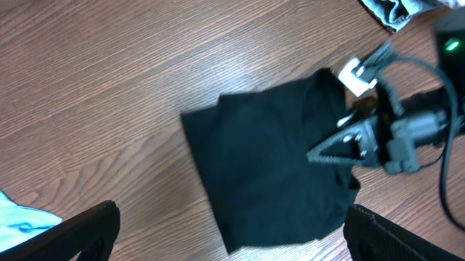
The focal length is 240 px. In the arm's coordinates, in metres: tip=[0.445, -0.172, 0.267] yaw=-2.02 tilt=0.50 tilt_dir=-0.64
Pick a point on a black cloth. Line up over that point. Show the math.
Black cloth: at (281, 198)
Going straight down, the gripper lands at: (214, 158)
Offset right in the image ≈ 0.107 m
Offset up in the image ≈ -0.064 m
Image right, in the arm's axes = (cos(yaw), sin(yaw)) = (cos(-2.02), sin(-2.02)) = (-0.434, -0.901)
Image up, in the arm's axes = (-sin(yaw), cos(yaw)) = (0.901, -0.434)
Move = offset right * image right + offset up * image up = 0.107 * (-0.434, -0.901) + (-0.064) * (0.901, -0.434) = (-0.104, -0.069) m
Goal = tip + move = (0.445, -0.172) + (-0.104, -0.069) = (0.341, -0.241) m
Length of the move = sqrt((-0.104)^2 + (-0.069)^2) = 0.125 m
Lined up already (within 0.02 m)? 0.125 >= 0.02, so no
